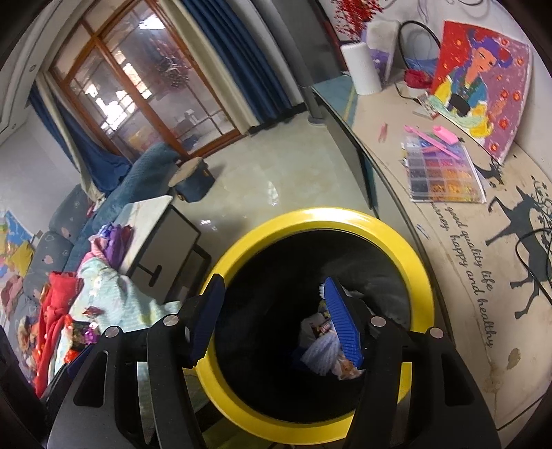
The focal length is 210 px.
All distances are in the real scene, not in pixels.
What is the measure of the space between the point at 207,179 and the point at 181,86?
1.181 m

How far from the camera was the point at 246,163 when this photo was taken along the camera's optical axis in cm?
160.6

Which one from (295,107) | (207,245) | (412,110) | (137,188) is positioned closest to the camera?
(412,110)

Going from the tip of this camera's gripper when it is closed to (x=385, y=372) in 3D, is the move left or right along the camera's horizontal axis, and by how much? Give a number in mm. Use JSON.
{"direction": "right", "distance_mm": 33}

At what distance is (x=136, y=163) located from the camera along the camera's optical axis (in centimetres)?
178.2

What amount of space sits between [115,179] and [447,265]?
8.834 ft

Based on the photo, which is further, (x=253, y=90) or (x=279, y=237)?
(x=253, y=90)

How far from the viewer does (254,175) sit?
1.426m

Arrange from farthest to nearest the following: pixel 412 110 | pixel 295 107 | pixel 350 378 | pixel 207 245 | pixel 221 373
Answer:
pixel 295 107 → pixel 207 245 → pixel 412 110 → pixel 350 378 → pixel 221 373

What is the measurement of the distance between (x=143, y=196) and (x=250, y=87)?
128.4 cm

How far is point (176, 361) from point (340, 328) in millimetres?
71

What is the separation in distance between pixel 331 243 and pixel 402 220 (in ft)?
0.503

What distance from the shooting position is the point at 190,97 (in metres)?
1.809

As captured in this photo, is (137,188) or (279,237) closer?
(279,237)

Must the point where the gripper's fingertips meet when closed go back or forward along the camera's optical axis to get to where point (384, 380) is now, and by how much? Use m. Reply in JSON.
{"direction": "back", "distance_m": 0.085}

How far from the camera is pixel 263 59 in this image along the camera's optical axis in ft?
4.396

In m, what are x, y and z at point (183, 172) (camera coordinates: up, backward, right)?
(0.421, -1.503, -0.705)

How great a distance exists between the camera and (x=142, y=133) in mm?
2014

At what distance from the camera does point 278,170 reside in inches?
52.71

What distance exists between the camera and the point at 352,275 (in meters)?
0.313

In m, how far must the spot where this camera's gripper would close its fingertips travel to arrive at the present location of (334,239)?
0.158

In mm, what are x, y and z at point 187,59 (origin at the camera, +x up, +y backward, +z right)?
(1652, -1472, -860)

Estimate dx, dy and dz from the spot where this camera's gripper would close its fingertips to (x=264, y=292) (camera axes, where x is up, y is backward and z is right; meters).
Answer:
(-0.065, -0.189, -0.016)

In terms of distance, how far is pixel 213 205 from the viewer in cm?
143.5

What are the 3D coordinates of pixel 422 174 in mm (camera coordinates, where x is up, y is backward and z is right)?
(87, -283, 246)

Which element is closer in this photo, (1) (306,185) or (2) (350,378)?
(2) (350,378)

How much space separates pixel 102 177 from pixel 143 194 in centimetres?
100.7
